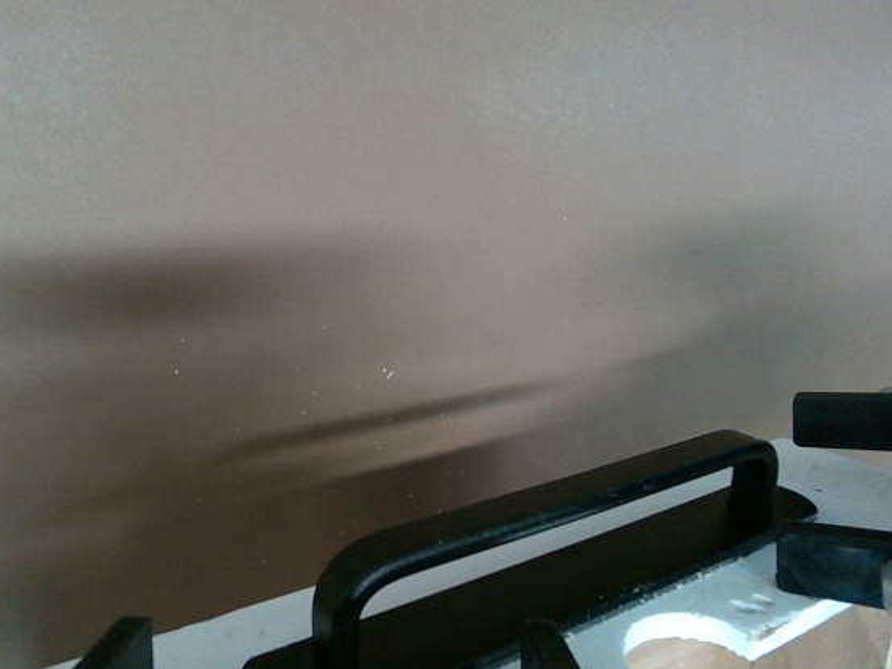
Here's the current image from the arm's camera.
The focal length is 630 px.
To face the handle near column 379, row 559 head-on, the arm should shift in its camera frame up.
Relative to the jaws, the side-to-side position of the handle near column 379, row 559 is 1 cm to the right.
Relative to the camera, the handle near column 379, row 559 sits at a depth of 15 cm.
